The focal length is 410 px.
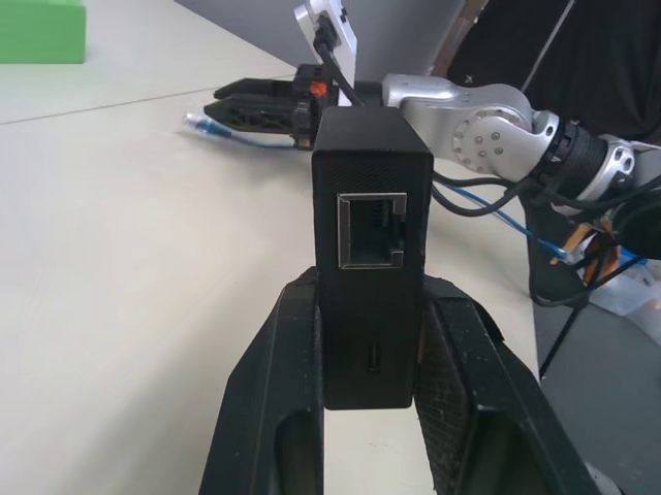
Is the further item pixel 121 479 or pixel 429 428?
pixel 121 479

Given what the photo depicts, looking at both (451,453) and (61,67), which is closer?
(451,453)

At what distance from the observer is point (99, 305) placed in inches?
7.40

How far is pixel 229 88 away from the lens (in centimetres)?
32.3

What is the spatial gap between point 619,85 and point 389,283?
1.04 meters

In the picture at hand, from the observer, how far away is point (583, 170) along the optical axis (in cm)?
30.2

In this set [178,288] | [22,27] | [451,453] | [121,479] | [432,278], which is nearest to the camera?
[451,453]

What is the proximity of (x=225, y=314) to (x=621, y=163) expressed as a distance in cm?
29.8

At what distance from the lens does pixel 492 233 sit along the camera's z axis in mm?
442

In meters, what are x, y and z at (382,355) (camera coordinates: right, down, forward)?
(0.010, 0.022, 0.082)

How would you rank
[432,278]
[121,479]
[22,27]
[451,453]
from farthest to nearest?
[22,27] > [121,479] > [432,278] > [451,453]

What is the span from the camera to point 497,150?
311 millimetres

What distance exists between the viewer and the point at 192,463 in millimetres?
153

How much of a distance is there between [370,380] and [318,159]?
0.05 metres

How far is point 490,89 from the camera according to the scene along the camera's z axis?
312 millimetres

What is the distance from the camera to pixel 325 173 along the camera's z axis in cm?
7.5

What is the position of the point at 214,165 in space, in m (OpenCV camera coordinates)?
(-0.092, -0.066, 0.322)

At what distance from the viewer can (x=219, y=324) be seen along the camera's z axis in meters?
0.21

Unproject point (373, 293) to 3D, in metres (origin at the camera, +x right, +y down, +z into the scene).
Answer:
(0.008, 0.009, 0.079)

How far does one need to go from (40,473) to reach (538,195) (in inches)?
13.60

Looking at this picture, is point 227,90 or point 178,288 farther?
point 227,90

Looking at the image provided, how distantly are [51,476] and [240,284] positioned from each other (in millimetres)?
122

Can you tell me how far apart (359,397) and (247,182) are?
260mm
